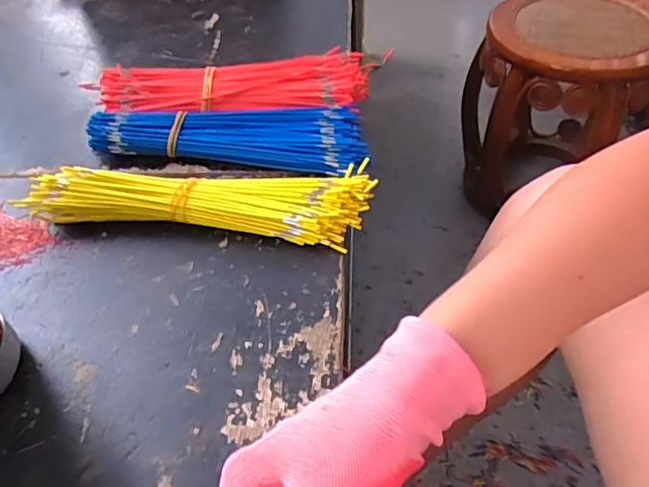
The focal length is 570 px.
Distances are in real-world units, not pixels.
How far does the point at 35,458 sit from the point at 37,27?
595 mm

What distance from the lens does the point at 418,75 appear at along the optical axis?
62.49 inches

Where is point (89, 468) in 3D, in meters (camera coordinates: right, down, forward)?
(-0.133, 0.128, 0.322)

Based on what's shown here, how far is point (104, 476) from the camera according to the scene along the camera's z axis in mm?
318

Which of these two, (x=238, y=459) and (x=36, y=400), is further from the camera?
(x=36, y=400)

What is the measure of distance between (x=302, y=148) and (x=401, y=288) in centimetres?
65.6

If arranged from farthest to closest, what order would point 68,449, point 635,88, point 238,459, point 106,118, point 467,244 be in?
point 467,244, point 635,88, point 106,118, point 68,449, point 238,459

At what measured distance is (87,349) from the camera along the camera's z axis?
1.237ft

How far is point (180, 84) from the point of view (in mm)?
533

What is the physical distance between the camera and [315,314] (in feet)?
1.249

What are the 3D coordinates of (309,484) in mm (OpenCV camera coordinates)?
(-6, 91, 215)

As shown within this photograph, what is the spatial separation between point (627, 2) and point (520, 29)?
21.0cm

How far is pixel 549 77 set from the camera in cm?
91.7

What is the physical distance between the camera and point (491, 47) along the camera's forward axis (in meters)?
1.007

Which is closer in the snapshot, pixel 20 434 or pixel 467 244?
pixel 20 434

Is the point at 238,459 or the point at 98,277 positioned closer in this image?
the point at 238,459

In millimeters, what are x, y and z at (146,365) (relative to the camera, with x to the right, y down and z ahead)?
(-115, 79, 365)

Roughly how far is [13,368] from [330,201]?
239 mm

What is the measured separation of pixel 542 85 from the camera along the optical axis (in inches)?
36.65

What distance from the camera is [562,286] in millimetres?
271

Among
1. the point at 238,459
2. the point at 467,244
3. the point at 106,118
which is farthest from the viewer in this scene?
the point at 467,244

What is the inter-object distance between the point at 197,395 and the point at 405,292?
30.51 inches

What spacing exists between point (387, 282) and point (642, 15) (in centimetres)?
64.6
